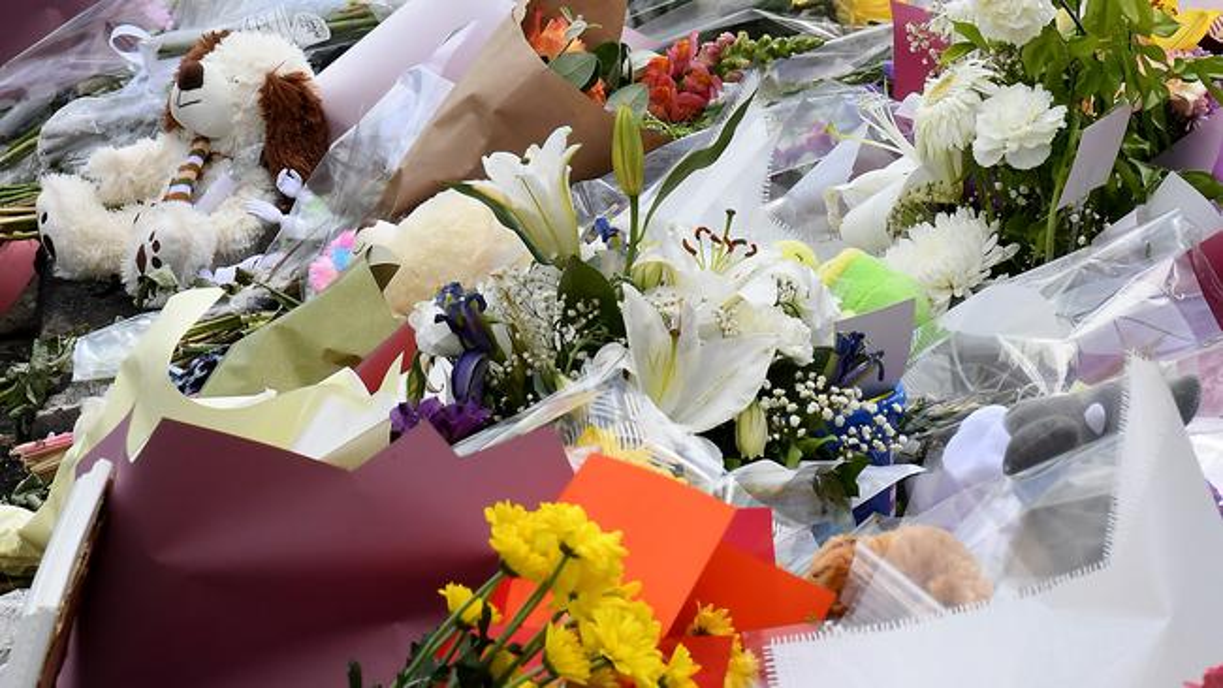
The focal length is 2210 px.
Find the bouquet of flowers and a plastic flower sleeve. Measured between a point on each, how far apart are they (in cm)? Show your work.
Bouquet of flowers: at (648, 318), depth ~ 157.2 cm
Plastic flower sleeve: at (1075, 318), depth ~ 175.6 cm
Gap across the image ~ 34.2 cm
Depth gap = 175.6 - 157.2 = 18.4 cm
Distance = sqrt(gap across the image**2 + depth gap**2) = sqrt(34.2**2 + 18.4**2) = 38.8 cm
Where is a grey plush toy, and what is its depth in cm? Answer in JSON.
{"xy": [1077, 422], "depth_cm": 144.4}
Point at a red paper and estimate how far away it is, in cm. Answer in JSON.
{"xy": [683, 551], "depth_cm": 128.8}
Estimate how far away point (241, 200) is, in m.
2.423
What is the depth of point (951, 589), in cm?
122.0
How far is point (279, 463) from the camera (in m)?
1.277
